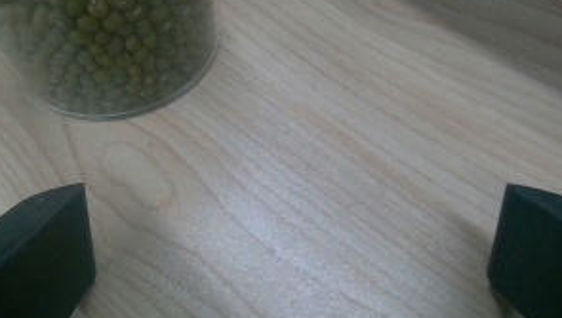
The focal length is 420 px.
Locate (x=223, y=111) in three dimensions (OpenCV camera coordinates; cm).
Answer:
(-1.6, -1.3, 11.4)

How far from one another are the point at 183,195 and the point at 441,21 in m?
0.094

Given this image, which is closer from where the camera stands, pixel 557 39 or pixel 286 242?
pixel 286 242

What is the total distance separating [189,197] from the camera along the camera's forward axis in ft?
0.334

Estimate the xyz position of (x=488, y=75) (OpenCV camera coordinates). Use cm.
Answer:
(5.9, -2.4, 12.2)

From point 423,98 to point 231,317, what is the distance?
0.077m

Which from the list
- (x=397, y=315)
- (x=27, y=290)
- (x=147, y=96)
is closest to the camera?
(x=27, y=290)

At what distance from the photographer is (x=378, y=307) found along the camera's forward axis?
0.090 meters

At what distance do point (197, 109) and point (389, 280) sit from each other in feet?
0.217

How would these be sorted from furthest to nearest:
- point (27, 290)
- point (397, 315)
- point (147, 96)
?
point (147, 96) → point (397, 315) → point (27, 290)

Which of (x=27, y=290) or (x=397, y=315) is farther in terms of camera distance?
(x=397, y=315)

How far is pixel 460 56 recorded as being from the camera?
12.5 cm

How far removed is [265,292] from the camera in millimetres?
91

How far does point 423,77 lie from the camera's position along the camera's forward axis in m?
0.121

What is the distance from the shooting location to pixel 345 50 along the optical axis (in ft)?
0.411

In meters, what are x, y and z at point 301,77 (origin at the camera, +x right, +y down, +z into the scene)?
(0.006, -0.023, 0.120)

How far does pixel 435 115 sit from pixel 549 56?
0.140 ft

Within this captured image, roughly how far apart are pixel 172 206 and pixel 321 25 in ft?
0.236

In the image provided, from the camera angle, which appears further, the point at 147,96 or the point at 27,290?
the point at 147,96

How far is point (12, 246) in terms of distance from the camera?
0.057 metres

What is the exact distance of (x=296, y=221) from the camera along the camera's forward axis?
0.099 metres

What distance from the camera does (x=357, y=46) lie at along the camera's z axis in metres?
0.126
